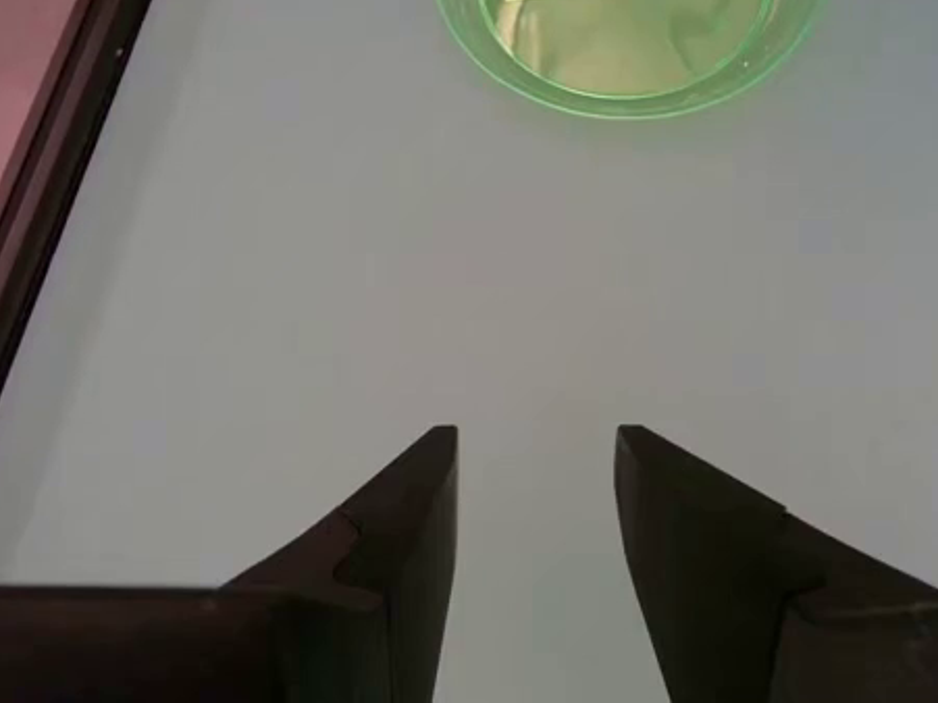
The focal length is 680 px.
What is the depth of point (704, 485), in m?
0.08
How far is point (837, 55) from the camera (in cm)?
25.8
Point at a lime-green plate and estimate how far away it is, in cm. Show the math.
Position in the image: (620, 36)
Edges: (456, 36), (801, 36)
Size in pixels = 801 - 456 = 345 px
Actual size: about 13.6 cm
Distance = focal length * actual size / size in pixels = 680 * 13.6 / 345 = 26.8 cm
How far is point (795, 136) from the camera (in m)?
0.25
